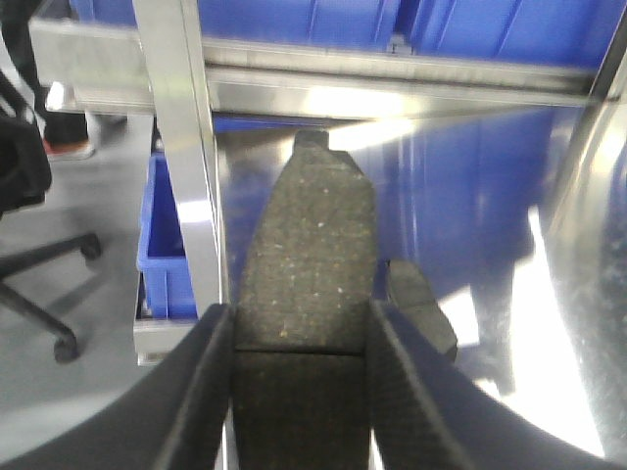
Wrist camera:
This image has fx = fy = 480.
Find the real distance, not the image one, between the spot at (356, 407) and the spot at (65, 283). Answer in cm. Roughly is fine.
Around 151cm.
So how far away from us is the spot at (65, 283) in this picture, in cm? Roughly is fine.
The depth is 143cm.
If I'm looking through this camera, how far away is the spot at (320, 335), in cm? Roughly is fine.
It's about 11cm away.
How far does the camera sit from the spot at (356, 407), in cm? Roughly is fine.
Estimated at 11cm.
